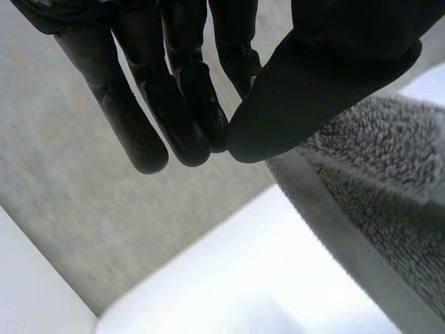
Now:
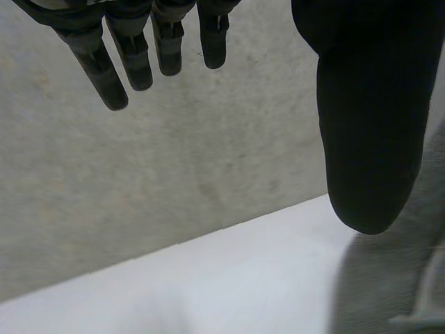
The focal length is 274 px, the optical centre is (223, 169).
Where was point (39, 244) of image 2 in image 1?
[153, 230]
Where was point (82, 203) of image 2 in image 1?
[171, 189]
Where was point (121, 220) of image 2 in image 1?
[205, 193]
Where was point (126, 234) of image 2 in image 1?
[212, 202]
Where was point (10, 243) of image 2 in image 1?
[133, 235]
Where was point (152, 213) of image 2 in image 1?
[227, 180]
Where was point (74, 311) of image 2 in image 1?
[200, 266]
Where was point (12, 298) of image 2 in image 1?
[150, 274]
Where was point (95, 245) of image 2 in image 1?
[193, 219]
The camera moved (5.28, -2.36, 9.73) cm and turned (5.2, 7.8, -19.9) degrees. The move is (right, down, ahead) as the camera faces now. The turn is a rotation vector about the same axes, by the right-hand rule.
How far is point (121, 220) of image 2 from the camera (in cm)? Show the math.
Same point in image 1: (205, 193)
Lens distortion: small
Corrected for the turn = (205, 193) rotated by (-5.2, -7.8, 19.9) degrees = (156, 204)
Disparity in x = 156 − 121 = 35 px
Pixels from centre = 156 − 223 = -67 px
Depth = (focal length × move right − pixels from centre × move ahead) ÷ disparity = (274 × 5.28 − (-67) × 9.73) ÷ 35 = (1446.72 − (-651.91)) ÷ 35 = 2098.63 ÷ 35 = 60.0 cm
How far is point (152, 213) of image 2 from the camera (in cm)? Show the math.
Same point in image 1: (227, 180)
Lens distortion: small
Corrected for the turn = (227, 180) rotated by (-5.2, -7.8, 19.9) degrees = (182, 199)
Disparity in x = 182 − 152 = 30 px
Pixels from centre = 182 − 223 = -41 px
Depth = (focal length × move right − pixels from centre × move ahead) ÷ disparity = (274 × 5.28 − (-41) × 9.73) ÷ 30 = (1446.72 − (-398.93)) ÷ 30 = 1845.65 ÷ 30 = 61.5 cm
